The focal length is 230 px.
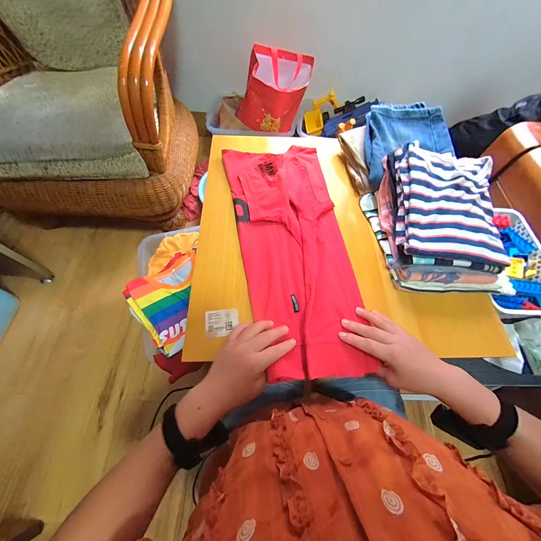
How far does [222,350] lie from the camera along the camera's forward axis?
372mm

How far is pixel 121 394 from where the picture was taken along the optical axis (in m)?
0.789

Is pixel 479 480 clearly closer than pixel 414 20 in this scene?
Yes

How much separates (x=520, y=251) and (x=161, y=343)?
40.02 inches

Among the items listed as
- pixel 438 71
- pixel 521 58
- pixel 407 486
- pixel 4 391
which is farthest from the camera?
pixel 438 71

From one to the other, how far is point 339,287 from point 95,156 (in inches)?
31.57

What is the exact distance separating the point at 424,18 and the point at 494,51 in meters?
0.356

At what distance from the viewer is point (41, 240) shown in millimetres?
1008

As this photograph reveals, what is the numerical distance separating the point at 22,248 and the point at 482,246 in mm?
1566

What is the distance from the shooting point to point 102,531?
25.4 cm

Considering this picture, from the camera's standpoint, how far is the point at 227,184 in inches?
22.35

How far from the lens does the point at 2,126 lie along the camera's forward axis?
0.718 meters

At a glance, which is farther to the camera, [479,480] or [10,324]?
[10,324]

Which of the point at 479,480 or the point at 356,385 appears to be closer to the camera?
the point at 479,480

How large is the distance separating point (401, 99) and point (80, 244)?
194.9 centimetres

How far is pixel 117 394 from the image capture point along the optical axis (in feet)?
2.588

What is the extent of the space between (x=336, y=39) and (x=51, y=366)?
199.6 centimetres

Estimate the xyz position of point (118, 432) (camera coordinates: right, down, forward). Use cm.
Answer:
(-48.7, 51.9, 74.6)

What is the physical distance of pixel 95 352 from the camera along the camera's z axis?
0.831 meters

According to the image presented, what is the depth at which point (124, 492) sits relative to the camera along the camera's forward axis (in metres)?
0.279

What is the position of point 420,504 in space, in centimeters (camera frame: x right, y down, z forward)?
(12.1, 18.9, 18.8)

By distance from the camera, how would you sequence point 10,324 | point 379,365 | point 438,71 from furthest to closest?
1. point 438,71
2. point 10,324
3. point 379,365

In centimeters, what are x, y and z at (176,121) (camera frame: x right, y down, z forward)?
(-38.8, -61.5, 96.5)
